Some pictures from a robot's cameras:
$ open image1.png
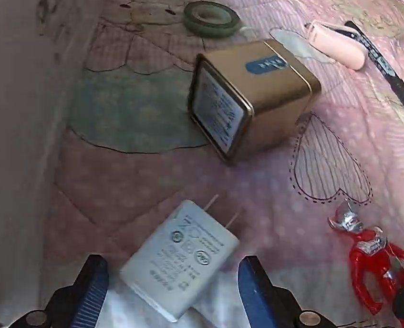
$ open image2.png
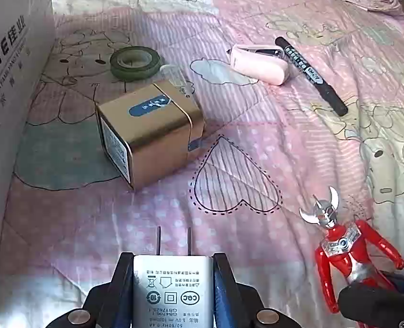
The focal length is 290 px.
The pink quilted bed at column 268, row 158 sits 220 millimeters from the camera.
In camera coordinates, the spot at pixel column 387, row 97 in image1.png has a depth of 236 millimeters.
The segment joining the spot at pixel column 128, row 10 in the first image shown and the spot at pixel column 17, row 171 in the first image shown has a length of 194 millimeters.
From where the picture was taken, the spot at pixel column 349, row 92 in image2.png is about 298 millimeters away.
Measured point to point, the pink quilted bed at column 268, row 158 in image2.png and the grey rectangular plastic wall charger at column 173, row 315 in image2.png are 150 millimeters apart.
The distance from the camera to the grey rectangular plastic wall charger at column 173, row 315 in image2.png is 96 millimeters.
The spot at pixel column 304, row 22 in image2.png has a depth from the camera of 416 millimeters.
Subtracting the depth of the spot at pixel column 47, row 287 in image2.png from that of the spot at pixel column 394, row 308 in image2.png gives -39 millimeters.
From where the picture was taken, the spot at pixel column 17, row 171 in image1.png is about 85 millimeters away.
